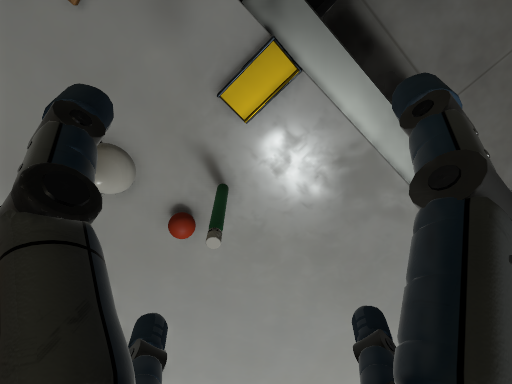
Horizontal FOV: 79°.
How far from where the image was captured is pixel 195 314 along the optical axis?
552mm

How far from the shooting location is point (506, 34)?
111.7cm

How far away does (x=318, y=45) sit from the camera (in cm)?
35.7

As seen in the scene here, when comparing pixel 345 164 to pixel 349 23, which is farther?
pixel 349 23

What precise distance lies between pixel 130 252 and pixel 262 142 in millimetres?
271

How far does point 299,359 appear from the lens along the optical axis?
61.8cm

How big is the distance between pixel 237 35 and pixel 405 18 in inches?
40.37

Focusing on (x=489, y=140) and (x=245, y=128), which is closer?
(x=245, y=128)

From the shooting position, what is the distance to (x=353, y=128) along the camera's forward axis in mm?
390

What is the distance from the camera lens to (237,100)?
359mm

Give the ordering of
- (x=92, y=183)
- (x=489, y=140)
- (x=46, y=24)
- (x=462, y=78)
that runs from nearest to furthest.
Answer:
(x=92, y=183) < (x=46, y=24) < (x=462, y=78) < (x=489, y=140)

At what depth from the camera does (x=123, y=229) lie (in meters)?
0.462

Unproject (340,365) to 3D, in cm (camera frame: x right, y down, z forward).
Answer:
(17.1, 35.1, 62.8)

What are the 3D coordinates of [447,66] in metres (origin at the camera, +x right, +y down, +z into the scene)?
(0.719, -0.471, 1.167)

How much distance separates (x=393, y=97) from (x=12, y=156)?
1.553 feet

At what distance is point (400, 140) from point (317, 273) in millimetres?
241

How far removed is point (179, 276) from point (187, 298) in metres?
0.051

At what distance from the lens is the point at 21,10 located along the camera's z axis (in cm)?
32.6

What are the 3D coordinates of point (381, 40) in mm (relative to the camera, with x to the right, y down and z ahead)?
(453, -547, 1122)

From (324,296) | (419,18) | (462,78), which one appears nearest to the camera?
(324,296)

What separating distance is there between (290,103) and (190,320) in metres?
0.417

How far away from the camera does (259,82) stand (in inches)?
13.78

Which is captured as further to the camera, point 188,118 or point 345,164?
point 345,164
